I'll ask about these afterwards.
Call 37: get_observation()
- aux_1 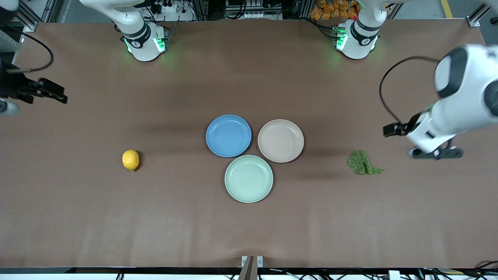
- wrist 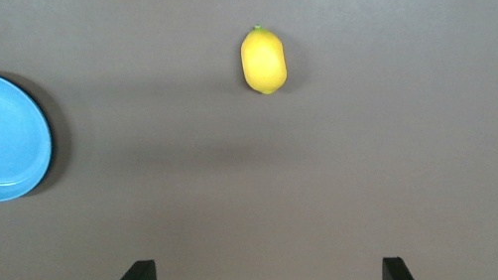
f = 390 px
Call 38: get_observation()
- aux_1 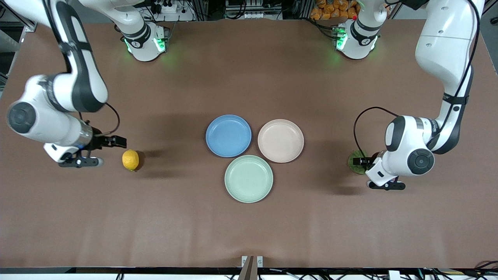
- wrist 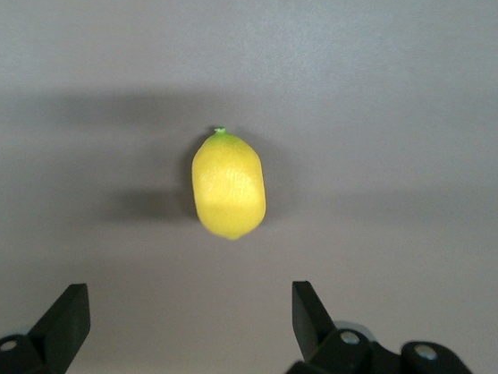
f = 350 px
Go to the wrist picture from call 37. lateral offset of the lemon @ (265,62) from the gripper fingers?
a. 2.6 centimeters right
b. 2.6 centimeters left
b.
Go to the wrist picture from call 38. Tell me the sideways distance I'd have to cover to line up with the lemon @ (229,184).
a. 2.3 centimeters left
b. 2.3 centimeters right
b.
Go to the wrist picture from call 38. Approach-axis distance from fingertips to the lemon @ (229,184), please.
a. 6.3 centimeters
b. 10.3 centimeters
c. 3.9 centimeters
b.
